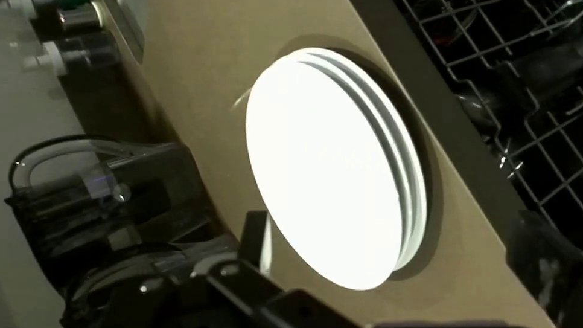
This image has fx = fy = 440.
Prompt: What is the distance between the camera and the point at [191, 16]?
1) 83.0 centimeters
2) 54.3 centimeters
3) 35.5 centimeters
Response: 2

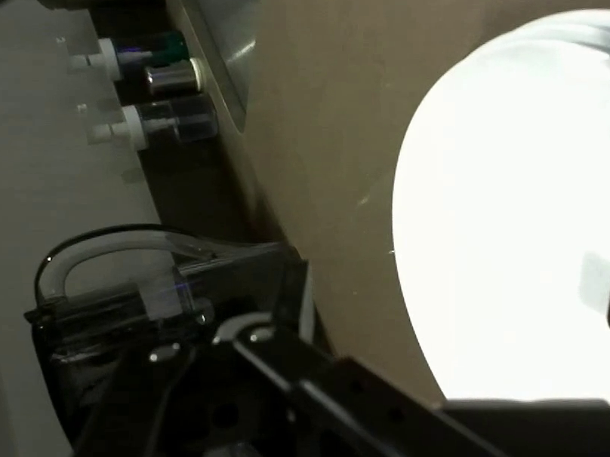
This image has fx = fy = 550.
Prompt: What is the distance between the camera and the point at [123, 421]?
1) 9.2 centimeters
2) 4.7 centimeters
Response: 1

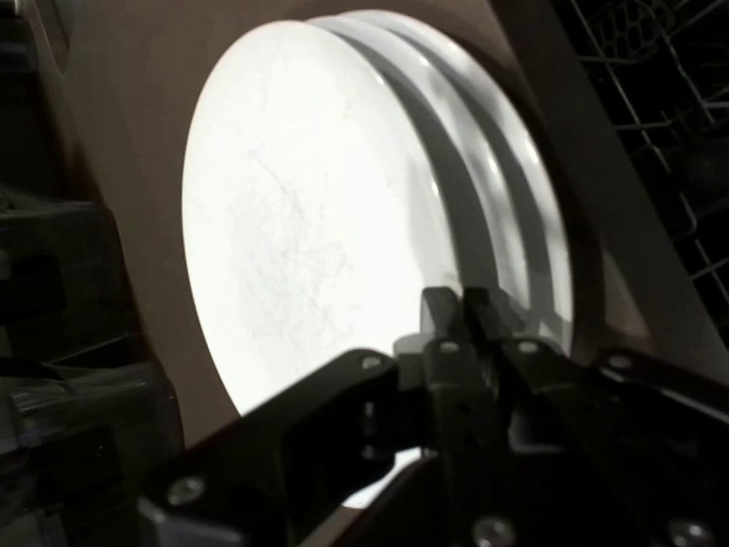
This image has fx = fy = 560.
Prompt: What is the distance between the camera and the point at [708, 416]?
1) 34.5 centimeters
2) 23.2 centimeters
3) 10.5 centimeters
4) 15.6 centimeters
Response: 3

